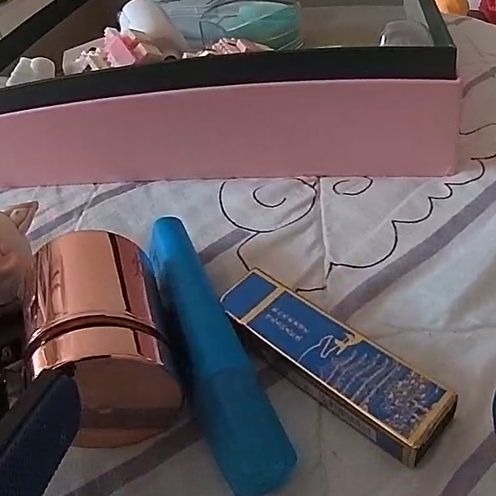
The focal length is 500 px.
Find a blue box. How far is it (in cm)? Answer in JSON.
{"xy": [347, 372], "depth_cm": 12.9}
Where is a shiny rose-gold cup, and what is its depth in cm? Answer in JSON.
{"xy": [93, 296], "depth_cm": 12.6}
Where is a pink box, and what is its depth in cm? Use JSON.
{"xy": [388, 126], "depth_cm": 19.5}
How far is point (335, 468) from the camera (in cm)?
12.2
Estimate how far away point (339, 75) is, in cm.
18.4
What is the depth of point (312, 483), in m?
0.12
